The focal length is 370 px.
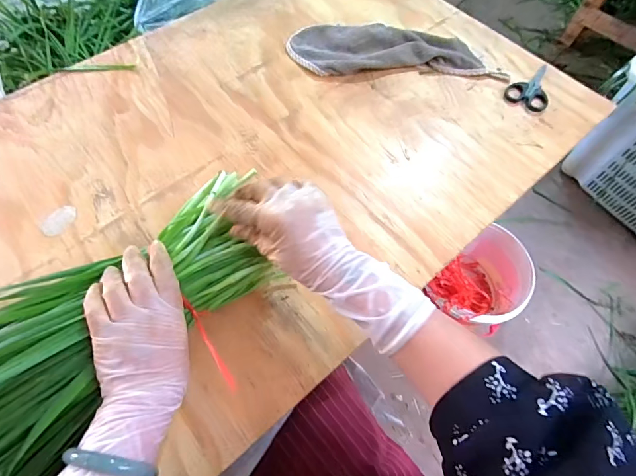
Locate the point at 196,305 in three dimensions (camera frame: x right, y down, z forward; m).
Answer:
(-0.114, 0.063, 0.353)

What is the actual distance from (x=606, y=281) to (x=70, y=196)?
1217 millimetres

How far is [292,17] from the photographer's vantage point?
0.655 metres

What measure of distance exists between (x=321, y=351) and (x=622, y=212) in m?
1.134

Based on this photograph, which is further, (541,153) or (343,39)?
(343,39)

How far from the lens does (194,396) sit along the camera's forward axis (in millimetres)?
378

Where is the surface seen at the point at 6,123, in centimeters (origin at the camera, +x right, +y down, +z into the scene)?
(-45.4, -16.7, 53.9)

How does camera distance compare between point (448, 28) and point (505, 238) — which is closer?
point (448, 28)

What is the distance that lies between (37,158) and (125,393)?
0.390m

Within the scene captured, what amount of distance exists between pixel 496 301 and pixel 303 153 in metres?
0.703

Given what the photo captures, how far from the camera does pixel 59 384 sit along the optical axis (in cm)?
30.6

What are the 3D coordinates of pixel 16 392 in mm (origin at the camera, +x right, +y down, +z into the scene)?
(-238, 122, 295)

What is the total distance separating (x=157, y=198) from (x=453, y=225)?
14.93 inches

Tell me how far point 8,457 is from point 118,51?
0.583 metres

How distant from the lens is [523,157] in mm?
527

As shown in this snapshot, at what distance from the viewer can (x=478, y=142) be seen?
54.1 cm

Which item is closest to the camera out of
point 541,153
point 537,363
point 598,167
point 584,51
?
point 541,153

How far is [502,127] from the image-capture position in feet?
1.831

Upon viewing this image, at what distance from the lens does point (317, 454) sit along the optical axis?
0.378 m

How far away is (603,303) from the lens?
0.998 m

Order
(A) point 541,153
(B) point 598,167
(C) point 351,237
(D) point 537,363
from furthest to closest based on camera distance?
(B) point 598,167, (D) point 537,363, (A) point 541,153, (C) point 351,237

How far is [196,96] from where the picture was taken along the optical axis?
22.21 inches

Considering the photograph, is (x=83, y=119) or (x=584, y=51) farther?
(x=584, y=51)
